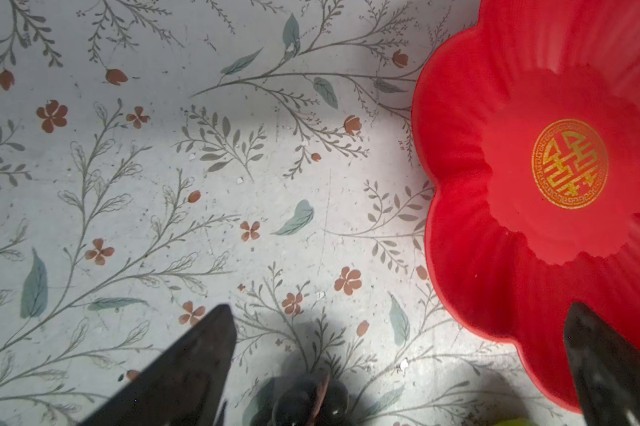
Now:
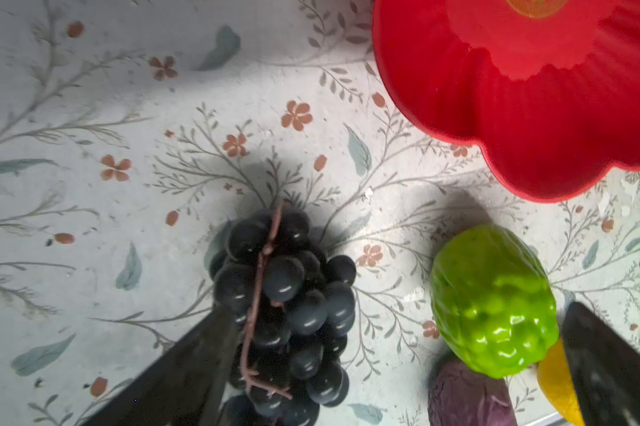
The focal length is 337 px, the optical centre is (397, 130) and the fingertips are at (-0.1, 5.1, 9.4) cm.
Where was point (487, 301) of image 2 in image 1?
out of view
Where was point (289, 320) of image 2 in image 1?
out of view
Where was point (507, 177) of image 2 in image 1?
[543, 380]
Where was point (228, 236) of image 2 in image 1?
[275, 404]
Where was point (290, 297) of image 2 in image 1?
out of view
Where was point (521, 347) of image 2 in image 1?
out of view
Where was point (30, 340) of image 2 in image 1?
out of view
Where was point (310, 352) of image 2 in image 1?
out of view
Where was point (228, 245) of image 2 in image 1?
[274, 415]
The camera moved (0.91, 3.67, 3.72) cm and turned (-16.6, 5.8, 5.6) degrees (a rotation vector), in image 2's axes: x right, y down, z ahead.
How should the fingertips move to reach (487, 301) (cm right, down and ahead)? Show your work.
Match in image 1: out of view, so can't triangulate
Depth by eye: about 17.3 cm
Right of the camera: about 4.6 cm
Down from the camera: about 8.2 cm
From the fingertips = (right, down, depth) - fingertips = (4.6, 8.2, 17.3) - (-0.1, 5.1, 9.4) = (4.7, 3.1, 7.9) cm
Between the fingers? no
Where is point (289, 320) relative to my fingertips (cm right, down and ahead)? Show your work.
Match in image 1: out of view, so can't triangulate
Depth by eye: about 15.0 cm
Right of the camera: about -4.8 cm
Down from the camera: about 8.0 cm
From the fingertips = (right, down, depth) - fingertips = (-4.8, 8.0, 15.0) - (-0.1, 5.1, 9.4) = (-4.7, 2.9, 5.6) cm
Between the fingers? no
